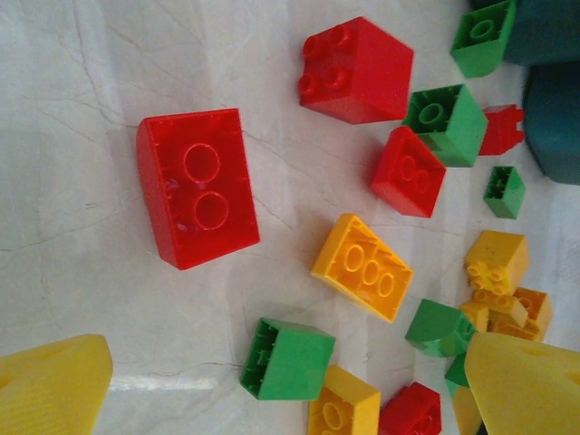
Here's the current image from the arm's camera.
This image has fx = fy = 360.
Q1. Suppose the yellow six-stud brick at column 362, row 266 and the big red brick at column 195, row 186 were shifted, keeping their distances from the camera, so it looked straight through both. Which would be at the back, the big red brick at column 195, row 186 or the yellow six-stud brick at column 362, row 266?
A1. the yellow six-stud brick

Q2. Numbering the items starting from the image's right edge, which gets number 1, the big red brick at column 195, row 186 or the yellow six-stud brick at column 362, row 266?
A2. the yellow six-stud brick

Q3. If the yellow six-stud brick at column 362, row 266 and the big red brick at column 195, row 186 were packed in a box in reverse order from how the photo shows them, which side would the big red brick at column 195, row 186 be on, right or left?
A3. right

